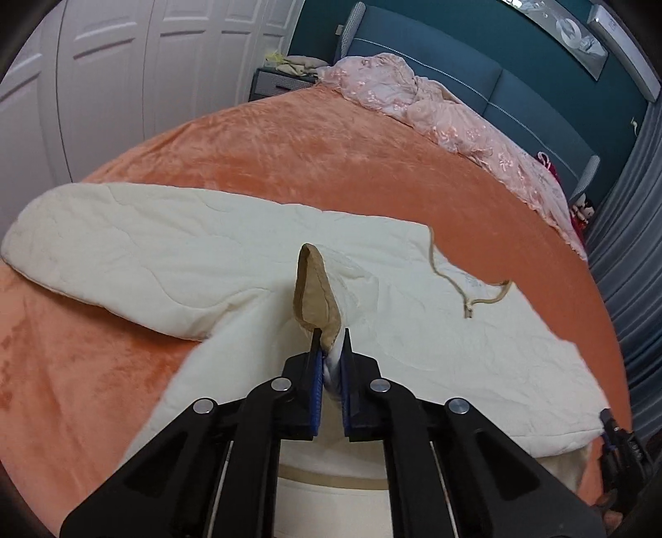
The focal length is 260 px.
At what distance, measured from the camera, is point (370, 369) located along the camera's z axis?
87mm

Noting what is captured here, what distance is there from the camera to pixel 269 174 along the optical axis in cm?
38.1

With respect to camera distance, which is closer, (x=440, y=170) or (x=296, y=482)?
(x=296, y=482)

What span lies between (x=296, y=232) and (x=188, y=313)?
0.474 feet

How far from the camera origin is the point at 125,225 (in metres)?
0.203

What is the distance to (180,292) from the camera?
0.183 meters

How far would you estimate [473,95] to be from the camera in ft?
3.509

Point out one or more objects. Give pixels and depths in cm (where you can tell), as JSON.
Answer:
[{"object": "small nightstand", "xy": [277, 83], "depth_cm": 124.6}, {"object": "pink crumpled quilt", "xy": [447, 111], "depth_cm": 94.4}, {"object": "large cream quilted jacket", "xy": [413, 298], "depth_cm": 28.1}, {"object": "blue headboard", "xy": [475, 70]}, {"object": "orange bed", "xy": [289, 157], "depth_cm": 43.5}]

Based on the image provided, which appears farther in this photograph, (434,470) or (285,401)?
(285,401)

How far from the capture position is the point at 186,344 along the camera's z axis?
18.7 centimetres

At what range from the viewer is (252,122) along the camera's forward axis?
19.64 inches

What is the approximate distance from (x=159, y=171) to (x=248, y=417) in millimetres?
390

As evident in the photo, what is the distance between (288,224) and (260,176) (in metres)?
0.146

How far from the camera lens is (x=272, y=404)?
0.067 m

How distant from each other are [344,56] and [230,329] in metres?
1.639

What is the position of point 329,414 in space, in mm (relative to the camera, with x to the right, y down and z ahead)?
(-1, 111, 173)

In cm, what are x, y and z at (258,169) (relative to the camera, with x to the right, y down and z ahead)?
(-11.7, -16.2, 37.9)

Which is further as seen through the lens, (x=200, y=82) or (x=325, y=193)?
(x=200, y=82)
